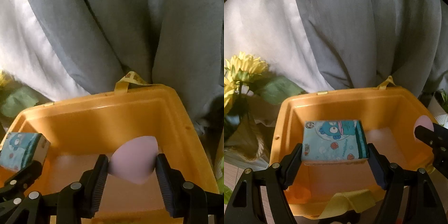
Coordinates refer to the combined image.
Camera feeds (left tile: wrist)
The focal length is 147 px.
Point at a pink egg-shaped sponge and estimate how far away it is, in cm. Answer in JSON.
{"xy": [133, 162], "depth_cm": 11.2}
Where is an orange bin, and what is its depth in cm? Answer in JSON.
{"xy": [86, 117], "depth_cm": 23.6}
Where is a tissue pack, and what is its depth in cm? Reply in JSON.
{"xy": [22, 151], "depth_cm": 13.2}
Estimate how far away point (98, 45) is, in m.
0.198
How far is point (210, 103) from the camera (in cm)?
26.7
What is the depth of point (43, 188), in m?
0.236
